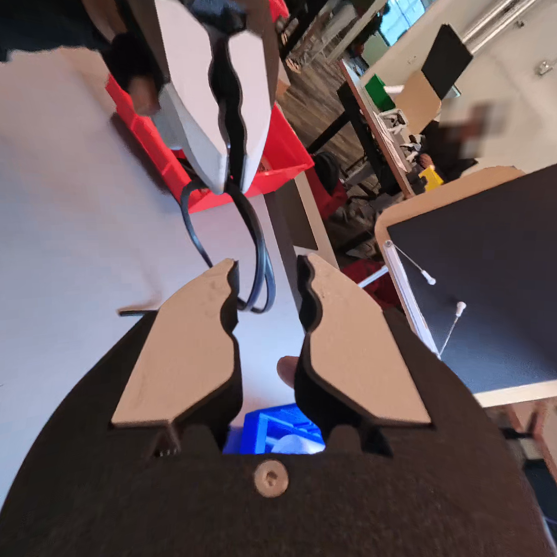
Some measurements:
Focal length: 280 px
- Could you estimate how far the spot at pixel (512,394) is from the camera (cm)? Return JSON.
- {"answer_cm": 38.5}
- How far off is the spot at pixel (405,143) from the spot at pixel (512,394) (cm)? Return JSON.
- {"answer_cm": 214.6}
- Range to the spot at pixel (42,129) (cm)? Return JSON.
- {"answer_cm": 32.3}
- depth check: the spot at pixel (19,277) vs the spot at pixel (425,180), which is farther
Return JSON.
- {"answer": "spot at pixel (425,180)"}
- closer one? the spot at pixel (307,132) / the spot at pixel (405,143)
Return JSON.
- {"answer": "spot at pixel (405,143)"}
- Using depth, how far is the spot at pixel (307,132) from the spot at pixel (310,208) (cm)? Return JSON.
- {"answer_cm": 272.6}
- What depth does the camera see the spot at pixel (310,208) at (cm)? Return JSON.
- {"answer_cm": 71.3}
- How far is the spot at pixel (19,277) from the spot at pixel (42,129) (cm)? Return JSON.
- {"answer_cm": 19.2}
